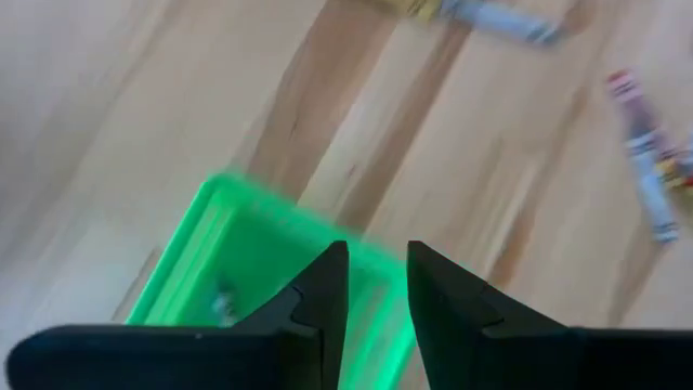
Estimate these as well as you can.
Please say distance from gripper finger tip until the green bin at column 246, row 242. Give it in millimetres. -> 107mm
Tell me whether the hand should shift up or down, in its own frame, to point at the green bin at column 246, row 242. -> down
